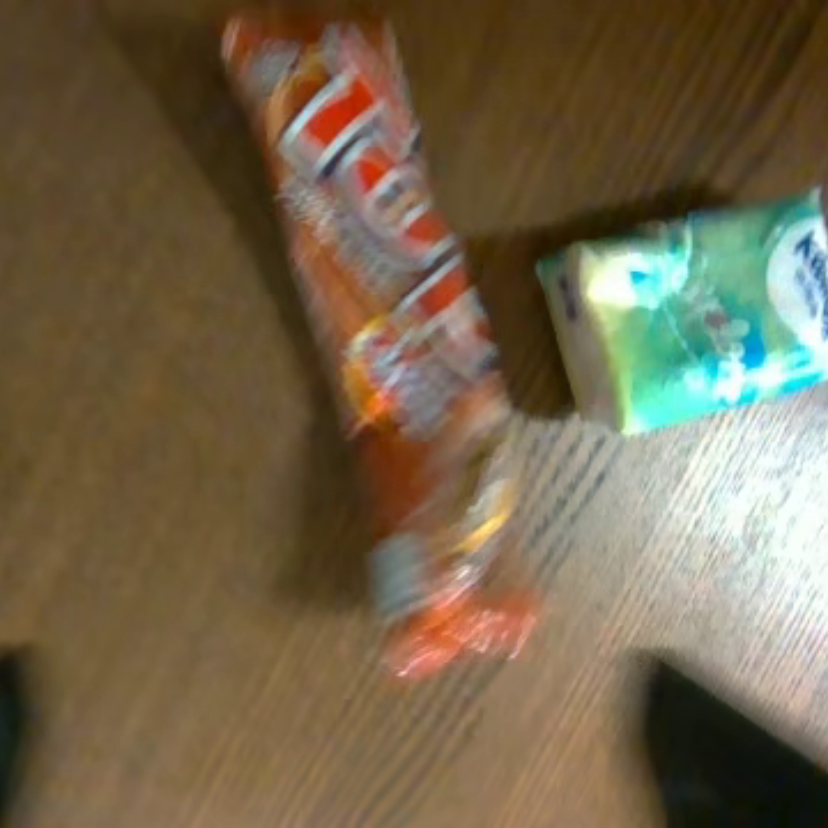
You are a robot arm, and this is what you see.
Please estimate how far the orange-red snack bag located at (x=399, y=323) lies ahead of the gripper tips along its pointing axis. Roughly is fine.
about 11cm
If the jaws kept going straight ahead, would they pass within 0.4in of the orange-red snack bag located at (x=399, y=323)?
no
